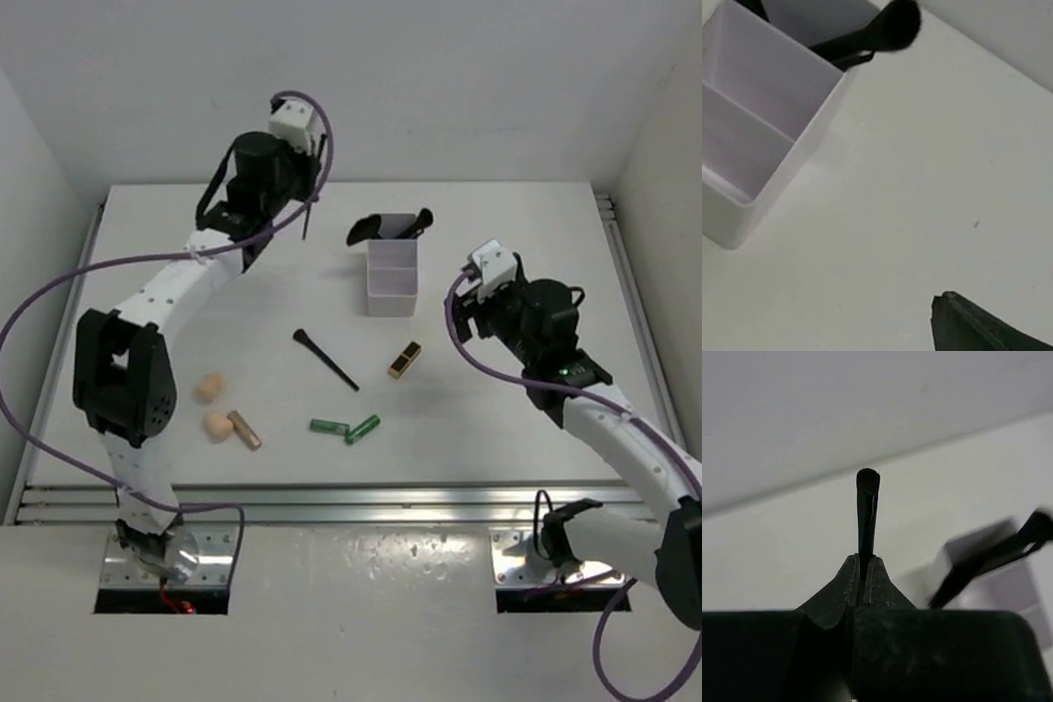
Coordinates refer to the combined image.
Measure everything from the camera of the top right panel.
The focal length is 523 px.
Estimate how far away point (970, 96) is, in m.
0.52
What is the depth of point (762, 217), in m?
0.39
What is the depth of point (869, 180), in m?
0.44
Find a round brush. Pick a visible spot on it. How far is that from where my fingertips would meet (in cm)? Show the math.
Where the fingertips would meet: pixel (808, 305), depth ≈ 14.9 cm
Round brush: pixel (878, 30), depth ≈ 31.3 cm
Forward = object depth - fingertip depth = 31.3 - 14.9 = 16.4 cm
Right of the fingertips ≈ 3.9 cm
Down from the fingertips ≈ -14.2 cm
Distance = √(forward² + right² + down²) = √(16.4² + 3.9² + (-14.2)²) = 22.0 cm
